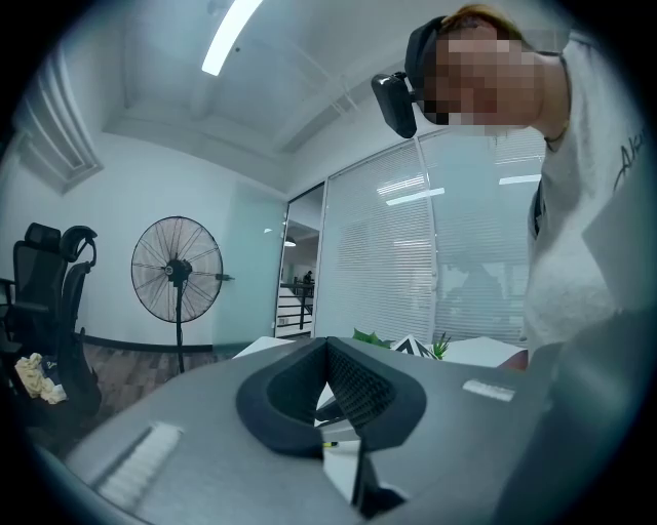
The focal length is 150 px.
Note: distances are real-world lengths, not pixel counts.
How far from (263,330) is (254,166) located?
253.2 centimetres

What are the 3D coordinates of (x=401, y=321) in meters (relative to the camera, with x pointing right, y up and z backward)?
(0.523, -0.429, -1.011)

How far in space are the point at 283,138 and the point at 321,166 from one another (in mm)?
1021

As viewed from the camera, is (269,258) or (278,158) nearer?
(269,258)

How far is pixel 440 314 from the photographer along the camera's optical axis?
33.20 inches

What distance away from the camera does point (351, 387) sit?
0.238ft

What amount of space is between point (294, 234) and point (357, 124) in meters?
1.79

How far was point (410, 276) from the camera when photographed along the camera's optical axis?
1.03 m

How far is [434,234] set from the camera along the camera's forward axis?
3.072 ft

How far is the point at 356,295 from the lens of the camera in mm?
1304

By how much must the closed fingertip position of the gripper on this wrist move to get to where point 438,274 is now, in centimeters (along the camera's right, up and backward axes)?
(71.4, -2.8, -78.3)

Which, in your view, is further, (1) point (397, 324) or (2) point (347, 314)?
(2) point (347, 314)

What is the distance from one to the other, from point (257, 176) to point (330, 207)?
1408 millimetres

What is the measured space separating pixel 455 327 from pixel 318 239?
4.927 ft

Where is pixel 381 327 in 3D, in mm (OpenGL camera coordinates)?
(404, -509, -1108)

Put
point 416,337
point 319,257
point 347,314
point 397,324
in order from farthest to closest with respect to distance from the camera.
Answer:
1. point 319,257
2. point 347,314
3. point 397,324
4. point 416,337

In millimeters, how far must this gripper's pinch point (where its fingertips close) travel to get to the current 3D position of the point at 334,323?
1418

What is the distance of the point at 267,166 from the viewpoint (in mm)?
2257

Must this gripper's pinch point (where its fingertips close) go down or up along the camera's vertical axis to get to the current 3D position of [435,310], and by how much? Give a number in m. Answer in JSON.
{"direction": "down", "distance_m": 0.261}

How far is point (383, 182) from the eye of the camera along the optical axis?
1275 millimetres

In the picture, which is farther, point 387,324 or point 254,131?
point 254,131

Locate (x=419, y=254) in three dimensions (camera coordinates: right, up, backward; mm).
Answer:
(637, 51, -1001)

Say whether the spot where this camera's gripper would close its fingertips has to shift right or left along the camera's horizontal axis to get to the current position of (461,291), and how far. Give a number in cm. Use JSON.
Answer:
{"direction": "right", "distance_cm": 81.9}

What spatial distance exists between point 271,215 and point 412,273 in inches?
80.17

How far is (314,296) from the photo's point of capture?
1.65 meters

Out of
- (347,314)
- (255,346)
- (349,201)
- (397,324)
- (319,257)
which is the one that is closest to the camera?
(255,346)

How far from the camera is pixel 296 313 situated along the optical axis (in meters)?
2.44
